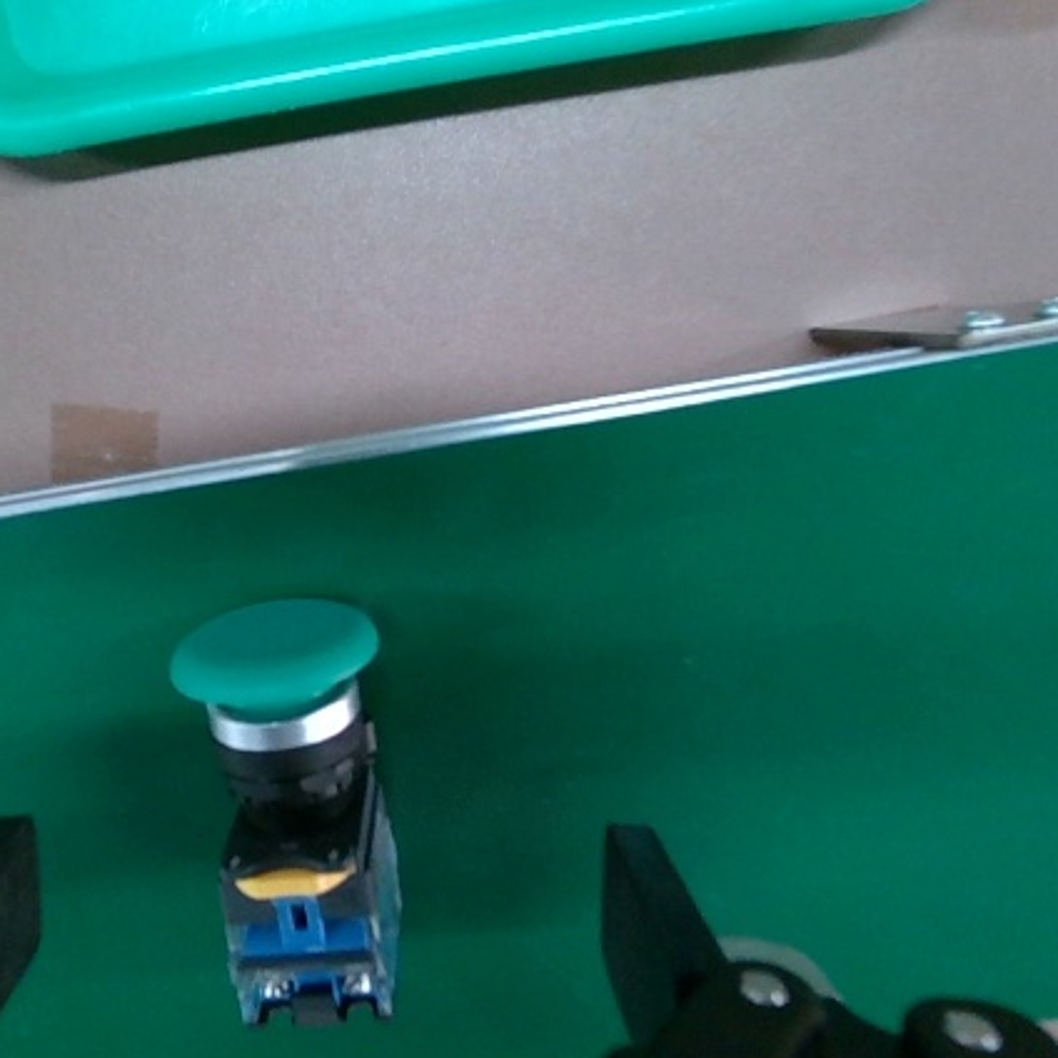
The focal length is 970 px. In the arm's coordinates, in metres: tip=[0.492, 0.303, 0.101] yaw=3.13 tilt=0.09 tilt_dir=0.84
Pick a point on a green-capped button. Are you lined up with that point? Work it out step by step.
Green-capped button: at (263, 662)
Spot straight below the gripper: (332, 836)
Offset right in the picture ≈ -0.013 m
Offset up in the picture ≈ 0.027 m
Picture right, in the arm's axes = (cos(yaw), sin(yaw)) = (cos(3.13), sin(3.13)) = (-1.000, 0.012)
Picture up, in the arm's axes = (-sin(yaw), cos(yaw)) = (-0.012, -1.000)
Move = offset right · picture right + offset up · picture up = -0.013 · (-1.000, 0.012) + 0.027 · (-0.012, -1.000) = (0.013, -0.027) m
Goal = tip + move = (0.492, 0.303) + (0.013, -0.027) = (0.505, 0.276) m
Distance to move = √(0.013² + (-0.027)²) = 0.030 m
Lined up (within 0.02 m)? 0.030 ≥ 0.02, so no
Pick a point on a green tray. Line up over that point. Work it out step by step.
Green tray: at (56, 21)
Spot straight below the gripper: (332, 836)
Offset right in the picture ≈ -0.076 m
Offset up in the picture ≈ 0.163 m
Picture right, in the arm's axes = (cos(yaw), sin(yaw)) = (cos(3.13), sin(3.13)) = (-1.000, 0.012)
Picture up, in the arm's axes = (-sin(yaw), cos(yaw)) = (-0.012, -1.000)
Move = offset right · picture right + offset up · picture up = -0.076 · (-1.000, 0.012) + 0.163 · (-0.012, -1.000) = (0.074, -0.164) m
Goal = tip + move = (0.492, 0.303) + (0.074, -0.164) = (0.566, 0.139) m
Distance to move = √(0.074² + (-0.164)²) = 0.180 m
Lined up before moving (within 0.02 m)? 0.180 ≥ 0.02, so no
